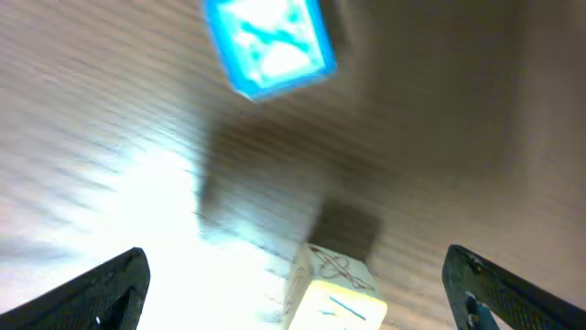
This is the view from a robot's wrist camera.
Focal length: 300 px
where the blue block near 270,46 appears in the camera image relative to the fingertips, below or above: Above
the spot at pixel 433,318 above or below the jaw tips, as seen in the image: Below
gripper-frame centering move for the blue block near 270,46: Left: 6 mm, up: 66 mm
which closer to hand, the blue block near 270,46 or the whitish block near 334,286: The whitish block
